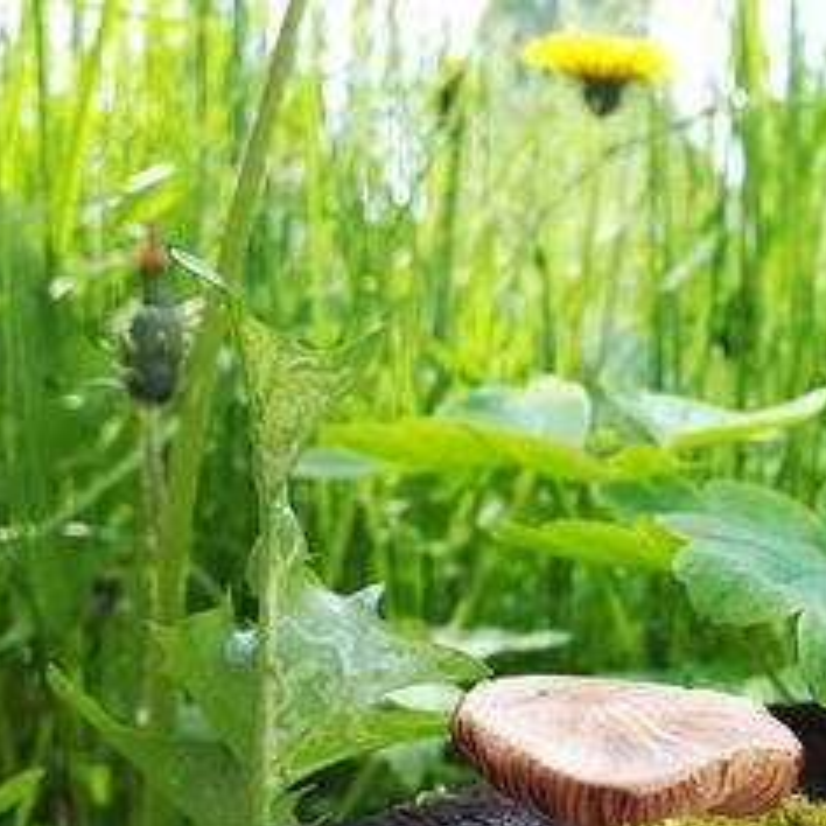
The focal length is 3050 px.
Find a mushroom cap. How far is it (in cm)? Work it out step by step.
Location: (624, 750)
Edges: (456, 733), (799, 764)
Size in the image = sqrt((799 - 456)^2 + (764 - 733)^2) = 344 px
Real size: about 3.7 cm
Distance from the camera = focal length * real size / size in the image = 3050 * 3.7 / 344 = 32.8 cm
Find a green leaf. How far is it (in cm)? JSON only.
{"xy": [288, 645], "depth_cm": 40.2}
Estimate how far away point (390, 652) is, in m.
0.401
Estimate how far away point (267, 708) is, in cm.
40.5
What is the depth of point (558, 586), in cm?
60.7
